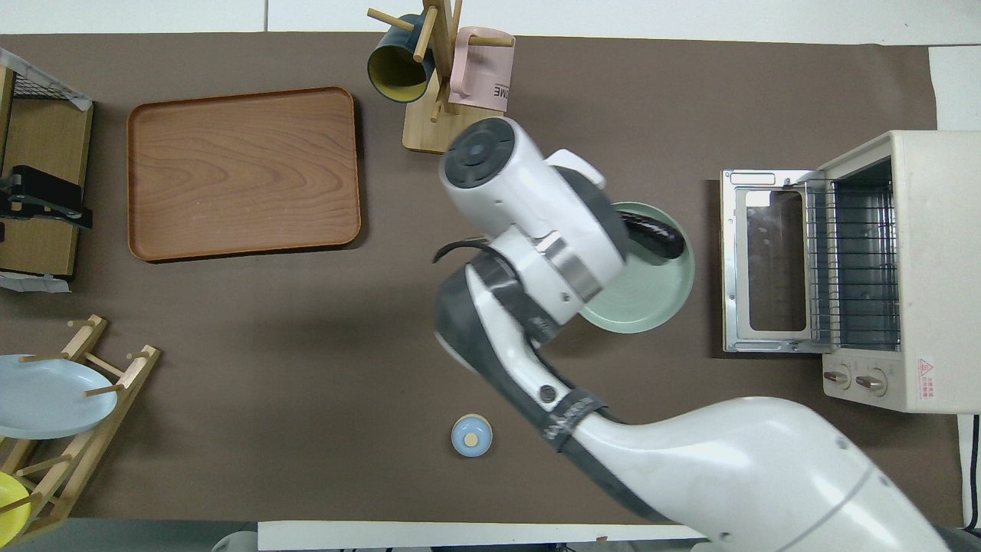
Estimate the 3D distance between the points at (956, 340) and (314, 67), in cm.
99.8
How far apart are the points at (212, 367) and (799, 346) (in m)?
0.921
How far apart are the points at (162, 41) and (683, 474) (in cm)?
101.7
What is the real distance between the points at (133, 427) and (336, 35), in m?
0.710
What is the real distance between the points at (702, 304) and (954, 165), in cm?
35.8
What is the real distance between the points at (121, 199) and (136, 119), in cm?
13.9
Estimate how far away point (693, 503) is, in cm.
33.9
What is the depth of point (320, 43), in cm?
88.0
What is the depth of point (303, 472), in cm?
82.0
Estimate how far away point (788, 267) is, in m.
0.850
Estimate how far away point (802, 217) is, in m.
0.825
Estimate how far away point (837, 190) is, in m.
0.825
